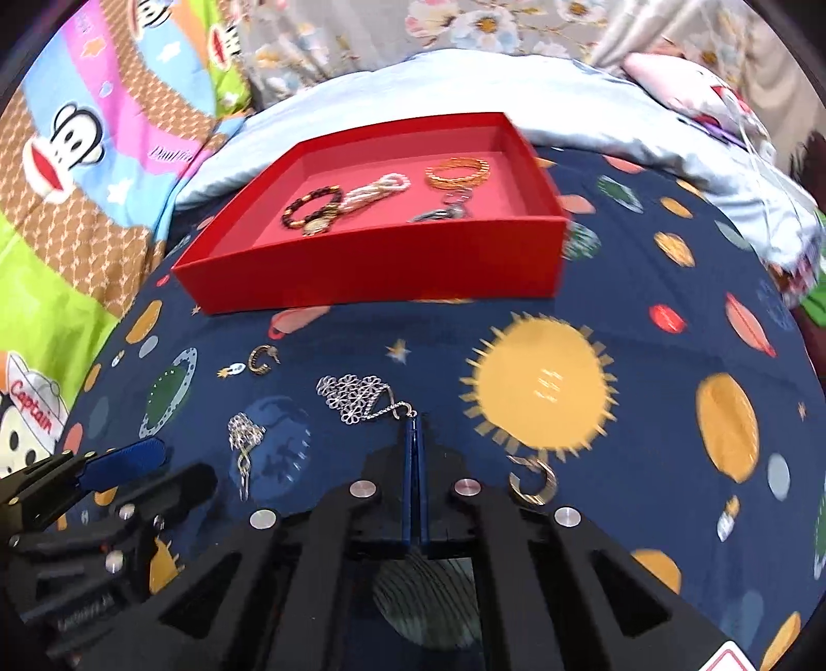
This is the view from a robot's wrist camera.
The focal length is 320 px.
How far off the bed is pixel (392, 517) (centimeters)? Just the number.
4

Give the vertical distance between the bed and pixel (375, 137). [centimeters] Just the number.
3

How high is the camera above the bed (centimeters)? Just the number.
12

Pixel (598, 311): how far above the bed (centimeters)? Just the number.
0

